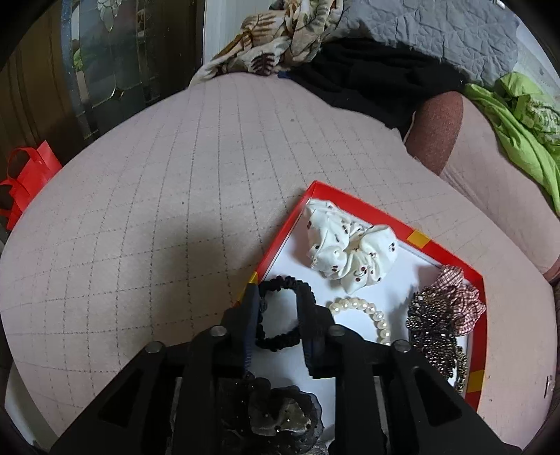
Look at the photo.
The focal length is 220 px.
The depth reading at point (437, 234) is 25 centimeters.
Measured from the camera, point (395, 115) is 41 centimeters away.
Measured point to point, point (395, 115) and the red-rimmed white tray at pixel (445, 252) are 39 centimeters apart.
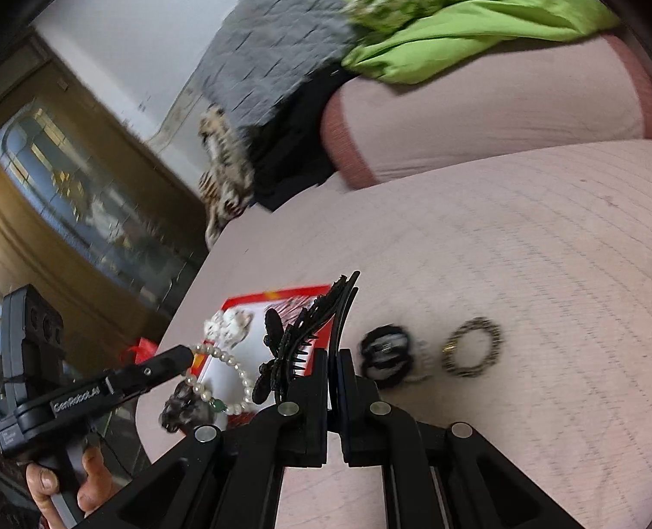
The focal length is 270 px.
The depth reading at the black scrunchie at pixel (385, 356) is 26 centimeters.
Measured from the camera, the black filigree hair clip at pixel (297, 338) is 13 centimeters away.
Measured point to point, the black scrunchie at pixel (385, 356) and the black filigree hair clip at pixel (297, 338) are 16 centimeters apart.
